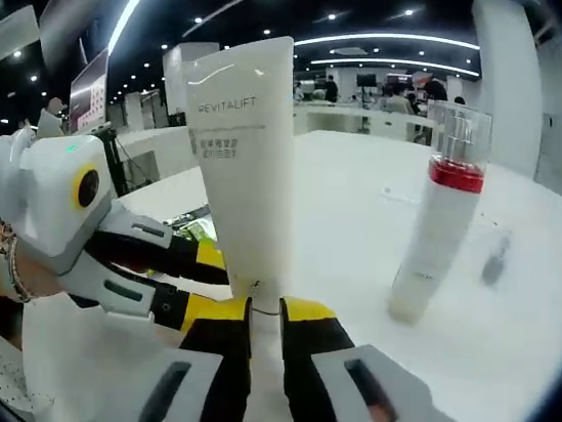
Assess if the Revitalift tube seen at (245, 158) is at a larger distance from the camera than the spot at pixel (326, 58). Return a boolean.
False
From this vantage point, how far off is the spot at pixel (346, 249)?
Roughly 24.7 cm from the viewpoint.
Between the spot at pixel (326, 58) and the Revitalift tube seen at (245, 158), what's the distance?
About 623.6 cm, straight-line.
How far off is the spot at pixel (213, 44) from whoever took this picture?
About 383.5 cm.
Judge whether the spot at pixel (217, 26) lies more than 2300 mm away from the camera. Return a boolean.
True
